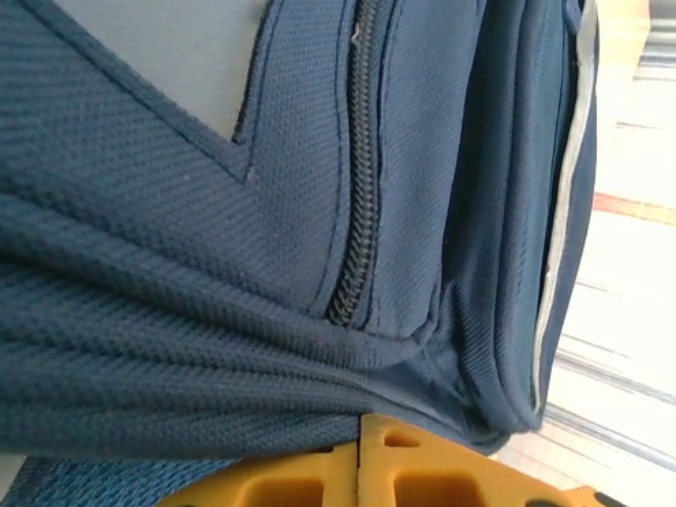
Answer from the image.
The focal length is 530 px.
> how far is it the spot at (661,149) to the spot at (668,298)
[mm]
207 mm
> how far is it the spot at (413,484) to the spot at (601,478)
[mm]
716 mm
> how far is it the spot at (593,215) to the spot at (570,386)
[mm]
239 mm
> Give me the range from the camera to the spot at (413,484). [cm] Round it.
7 cm
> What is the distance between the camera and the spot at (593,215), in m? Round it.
0.74 m
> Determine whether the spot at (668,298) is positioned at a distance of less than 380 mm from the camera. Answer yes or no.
no
